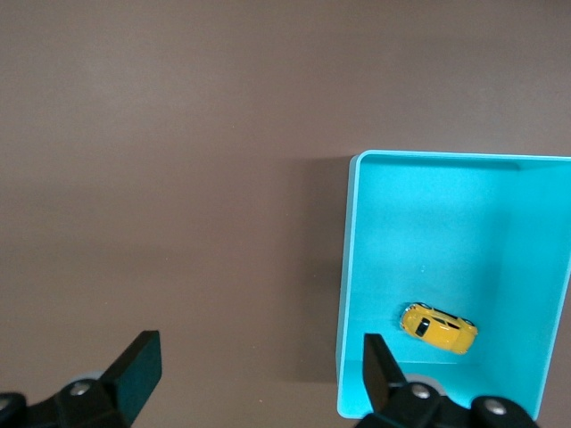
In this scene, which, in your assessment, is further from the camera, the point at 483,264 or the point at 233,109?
the point at 483,264

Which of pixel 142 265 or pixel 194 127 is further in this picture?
pixel 142 265

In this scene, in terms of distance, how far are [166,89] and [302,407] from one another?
496 mm

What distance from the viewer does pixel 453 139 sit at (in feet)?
1.443

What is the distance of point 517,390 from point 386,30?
477 mm

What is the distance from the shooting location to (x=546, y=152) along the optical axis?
17.46 inches

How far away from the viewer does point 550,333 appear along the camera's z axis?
1.266 ft

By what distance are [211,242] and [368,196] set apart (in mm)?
222

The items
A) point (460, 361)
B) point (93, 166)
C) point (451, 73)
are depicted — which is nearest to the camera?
point (451, 73)

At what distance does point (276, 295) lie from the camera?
48.9 cm

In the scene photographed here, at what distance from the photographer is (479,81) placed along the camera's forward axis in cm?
42.5

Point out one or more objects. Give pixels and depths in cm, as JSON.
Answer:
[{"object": "yellow beetle car", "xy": [438, 327], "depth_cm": 45.5}]

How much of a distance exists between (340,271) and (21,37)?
0.502 m

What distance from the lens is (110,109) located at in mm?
439

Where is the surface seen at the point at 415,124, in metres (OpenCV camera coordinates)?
(0.162, -0.116, 0.437)

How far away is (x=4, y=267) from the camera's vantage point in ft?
1.598

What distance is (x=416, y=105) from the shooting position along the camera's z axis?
1.417 ft

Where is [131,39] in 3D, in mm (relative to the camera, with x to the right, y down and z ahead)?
(-192, -216, 421)
